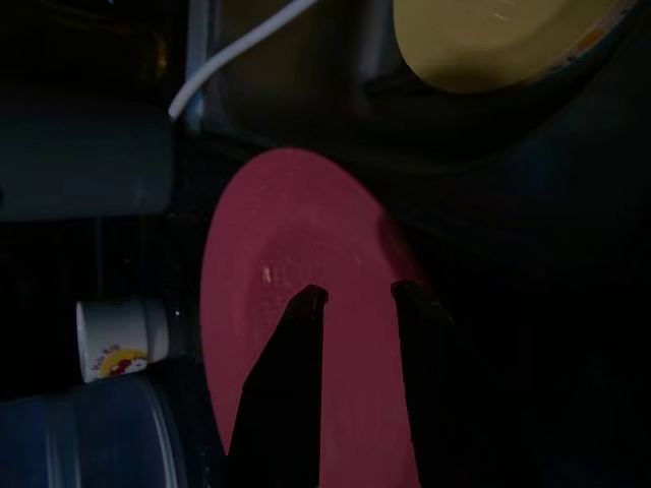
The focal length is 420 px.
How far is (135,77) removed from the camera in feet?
1.41

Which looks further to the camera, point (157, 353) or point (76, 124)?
point (157, 353)

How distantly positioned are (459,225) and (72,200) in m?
0.36

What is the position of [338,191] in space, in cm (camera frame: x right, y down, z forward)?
(0.4, -2.2, 17.6)

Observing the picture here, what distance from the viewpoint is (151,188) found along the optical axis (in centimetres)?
41.4

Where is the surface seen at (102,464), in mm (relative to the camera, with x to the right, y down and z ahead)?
(-231, 225, 424)

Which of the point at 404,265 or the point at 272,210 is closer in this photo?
the point at 404,265

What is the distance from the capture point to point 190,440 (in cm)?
44.7

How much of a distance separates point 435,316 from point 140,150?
1.288ft

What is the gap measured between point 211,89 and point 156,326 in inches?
10.35

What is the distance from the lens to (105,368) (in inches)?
17.26

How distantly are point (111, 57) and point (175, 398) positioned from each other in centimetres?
37.0

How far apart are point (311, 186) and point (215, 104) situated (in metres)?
0.26

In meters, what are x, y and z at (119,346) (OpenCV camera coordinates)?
(-0.222, 0.108, 0.441)

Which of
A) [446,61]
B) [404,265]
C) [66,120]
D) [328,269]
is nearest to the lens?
[404,265]

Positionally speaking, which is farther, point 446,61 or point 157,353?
point 157,353

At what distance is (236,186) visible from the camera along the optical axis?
254mm

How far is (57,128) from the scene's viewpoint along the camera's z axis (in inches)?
14.29

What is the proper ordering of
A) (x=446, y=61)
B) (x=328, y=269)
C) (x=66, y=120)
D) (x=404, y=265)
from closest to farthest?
(x=404, y=265), (x=328, y=269), (x=446, y=61), (x=66, y=120)

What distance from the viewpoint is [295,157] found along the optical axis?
0.20 metres

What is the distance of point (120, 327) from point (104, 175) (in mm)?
166

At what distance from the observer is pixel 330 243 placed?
197mm

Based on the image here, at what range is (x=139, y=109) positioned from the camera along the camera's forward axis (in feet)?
1.38
